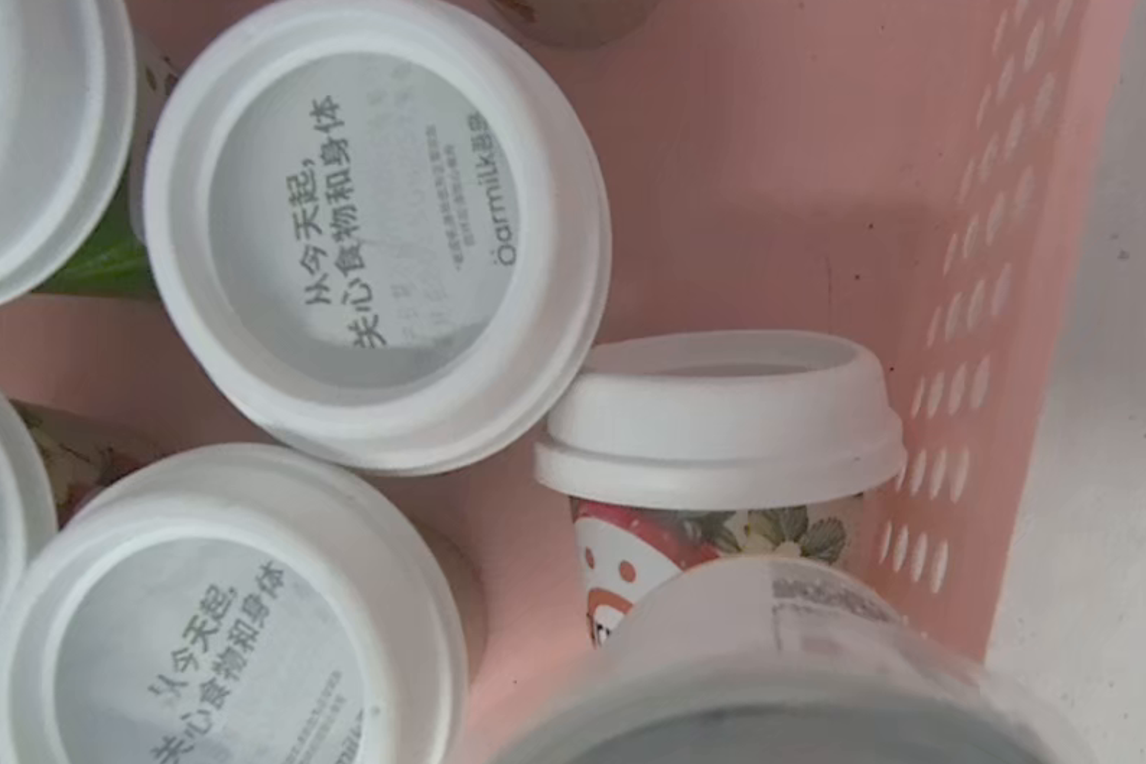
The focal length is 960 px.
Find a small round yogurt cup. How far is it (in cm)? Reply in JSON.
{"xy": [725, 444], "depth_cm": 16.6}
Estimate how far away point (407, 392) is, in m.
0.16
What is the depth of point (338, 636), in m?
0.16
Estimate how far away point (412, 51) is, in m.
0.15
